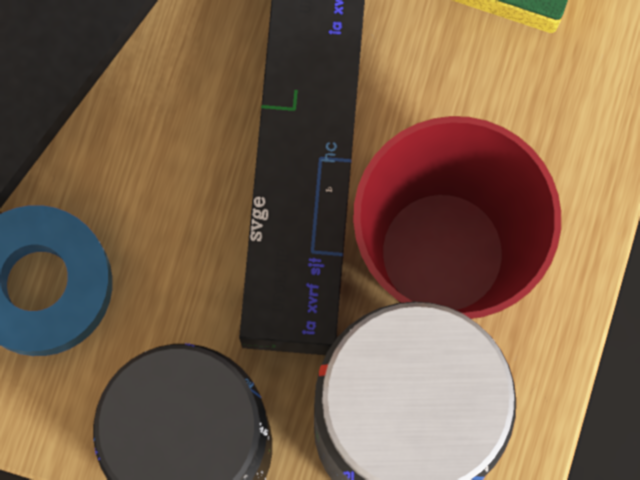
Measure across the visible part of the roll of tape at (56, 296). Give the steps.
Physical span ≈ 6.9 cm
Edges: (56, 208), (56, 353)
Span in pixels = 353 − 208 = 145 px
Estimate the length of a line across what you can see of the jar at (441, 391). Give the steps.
Physical span ≈ 7.9 cm
Edges: (315, 391), (514, 391)
Span in pixels = 514 − 315 = 199 px
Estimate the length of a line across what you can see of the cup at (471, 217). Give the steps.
Physical span ≈ 8.9 cm
Edges: (357, 192), (559, 237)
Span in pixels = √((559 − 357)² + (237 − 192)²) = 207 px
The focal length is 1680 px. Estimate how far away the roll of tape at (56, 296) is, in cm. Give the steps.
Depth = focal length × physical span ÷ span in pixels = 1680 × 6.9 ÷ 145 = 79.9 cm
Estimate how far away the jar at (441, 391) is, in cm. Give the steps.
Depth = focal length × physical span ÷ span in pixels = 1680 × 7.9 ÷ 199 = 66.7 cm
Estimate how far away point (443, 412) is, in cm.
64.6
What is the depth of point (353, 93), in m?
0.790
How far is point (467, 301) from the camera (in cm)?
80.6
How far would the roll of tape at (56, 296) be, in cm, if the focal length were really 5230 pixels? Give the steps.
Depth = focal length × physical span ÷ span in pixels = 5230 × 6.9 ÷ 145 = 248.9 cm
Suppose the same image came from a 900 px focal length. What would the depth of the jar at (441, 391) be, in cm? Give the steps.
Depth = focal length × physical span ÷ span in pixels = 900 × 7.9 ÷ 199 = 35.7 cm
